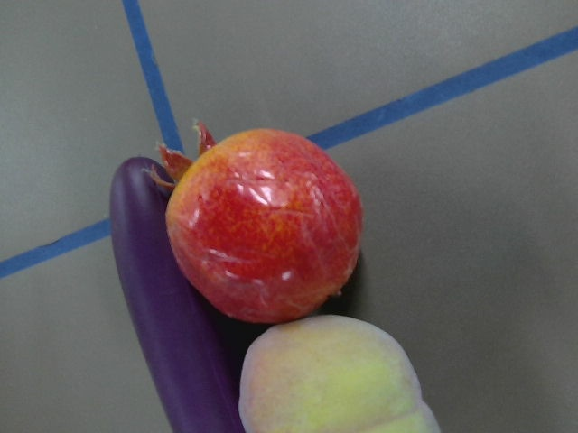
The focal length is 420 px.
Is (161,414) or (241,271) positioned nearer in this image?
(241,271)

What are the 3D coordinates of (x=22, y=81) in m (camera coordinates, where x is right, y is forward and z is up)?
(-0.173, 0.269, 0.087)

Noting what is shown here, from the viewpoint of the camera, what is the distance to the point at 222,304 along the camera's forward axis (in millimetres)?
161

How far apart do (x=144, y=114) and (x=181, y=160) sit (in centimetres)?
7.7

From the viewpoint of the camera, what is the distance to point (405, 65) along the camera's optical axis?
0.20 meters

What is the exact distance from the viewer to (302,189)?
14.4 centimetres

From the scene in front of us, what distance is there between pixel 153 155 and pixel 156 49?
0.206 ft

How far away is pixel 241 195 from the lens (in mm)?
144

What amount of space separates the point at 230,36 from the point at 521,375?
0.22m

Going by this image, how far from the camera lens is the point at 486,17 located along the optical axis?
193mm

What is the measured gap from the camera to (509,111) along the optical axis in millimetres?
187

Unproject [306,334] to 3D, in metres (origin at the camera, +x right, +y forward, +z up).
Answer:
(0.006, 0.148, -0.043)

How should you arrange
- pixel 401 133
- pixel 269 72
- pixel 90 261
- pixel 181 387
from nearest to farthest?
1. pixel 181 387
2. pixel 401 133
3. pixel 269 72
4. pixel 90 261

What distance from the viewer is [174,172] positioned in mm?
183

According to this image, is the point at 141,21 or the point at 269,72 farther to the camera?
the point at 141,21

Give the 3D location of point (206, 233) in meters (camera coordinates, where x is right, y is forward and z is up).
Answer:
(-0.029, 0.147, -0.006)

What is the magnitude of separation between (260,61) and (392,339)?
15.4 centimetres

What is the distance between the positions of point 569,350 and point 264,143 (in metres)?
0.15

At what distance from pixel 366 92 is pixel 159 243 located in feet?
0.40

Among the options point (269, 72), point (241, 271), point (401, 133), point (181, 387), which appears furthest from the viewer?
point (269, 72)

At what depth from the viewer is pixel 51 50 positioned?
26.4 centimetres

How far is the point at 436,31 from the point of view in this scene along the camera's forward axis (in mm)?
199
